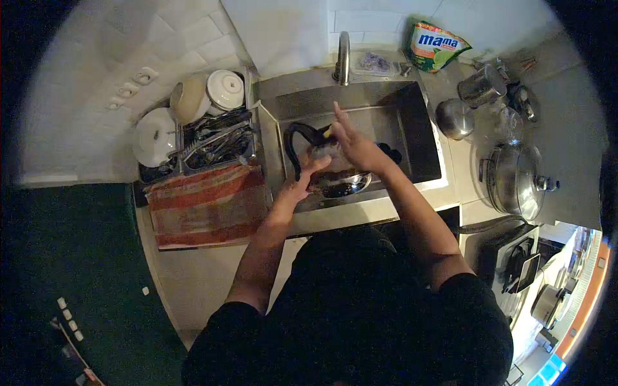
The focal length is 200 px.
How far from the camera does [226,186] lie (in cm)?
58.0

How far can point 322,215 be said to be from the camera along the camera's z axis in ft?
1.93

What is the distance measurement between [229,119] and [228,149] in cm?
8.8

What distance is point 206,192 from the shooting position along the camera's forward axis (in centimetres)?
58.0

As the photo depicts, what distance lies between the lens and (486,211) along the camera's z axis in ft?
1.79

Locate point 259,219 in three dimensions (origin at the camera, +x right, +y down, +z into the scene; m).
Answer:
(-0.163, 0.067, 0.595)

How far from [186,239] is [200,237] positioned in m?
0.07

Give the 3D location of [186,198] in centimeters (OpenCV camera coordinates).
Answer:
(-43.5, 0.2, 58.5)

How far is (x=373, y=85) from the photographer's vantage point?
2.323 ft

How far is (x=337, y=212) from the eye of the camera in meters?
0.58

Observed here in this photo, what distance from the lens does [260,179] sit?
57.9 centimetres

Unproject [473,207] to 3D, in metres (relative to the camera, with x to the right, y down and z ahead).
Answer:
(0.595, 0.034, 0.554)

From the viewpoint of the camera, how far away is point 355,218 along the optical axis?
58.1cm

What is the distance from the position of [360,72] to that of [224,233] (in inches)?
27.24

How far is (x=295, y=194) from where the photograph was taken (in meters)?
0.44
